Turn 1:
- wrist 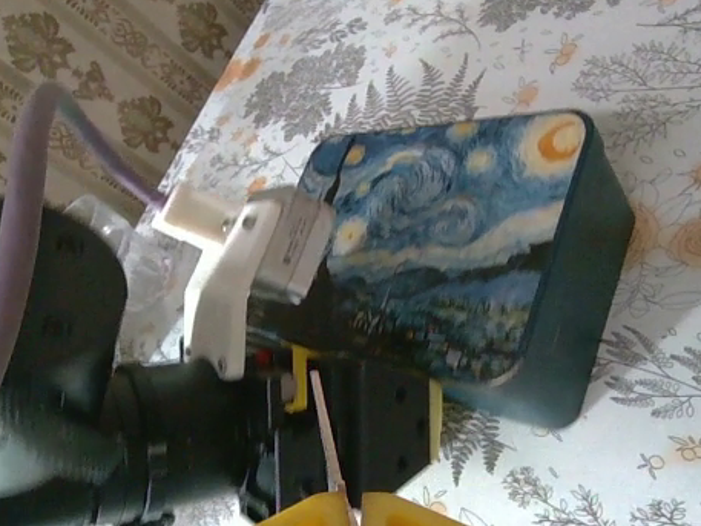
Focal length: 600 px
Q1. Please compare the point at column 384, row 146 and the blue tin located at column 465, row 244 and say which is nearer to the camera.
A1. the blue tin located at column 465, row 244

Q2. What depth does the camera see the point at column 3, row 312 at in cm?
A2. About 12.0 centimetres.

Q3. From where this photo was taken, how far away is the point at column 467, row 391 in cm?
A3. 25.0 centimetres.

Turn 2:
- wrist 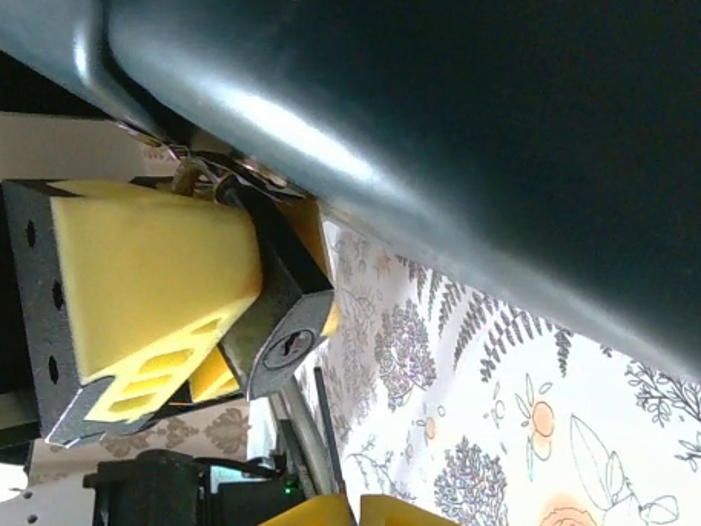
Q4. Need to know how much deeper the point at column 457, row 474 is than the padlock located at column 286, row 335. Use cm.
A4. Around 11.1 centimetres, I think.

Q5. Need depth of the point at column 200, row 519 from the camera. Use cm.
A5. Roughly 40.1 centimetres.

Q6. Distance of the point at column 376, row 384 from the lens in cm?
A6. It's about 31.8 centimetres away.

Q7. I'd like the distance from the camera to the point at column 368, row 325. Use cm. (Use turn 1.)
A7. I'd say 27.7 centimetres.

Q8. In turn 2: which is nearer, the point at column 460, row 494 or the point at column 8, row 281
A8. It's the point at column 8, row 281.

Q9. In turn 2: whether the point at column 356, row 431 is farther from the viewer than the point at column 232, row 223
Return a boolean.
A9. True

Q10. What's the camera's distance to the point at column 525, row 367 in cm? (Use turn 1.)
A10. The camera is 22.6 centimetres from the point at column 525, row 367.

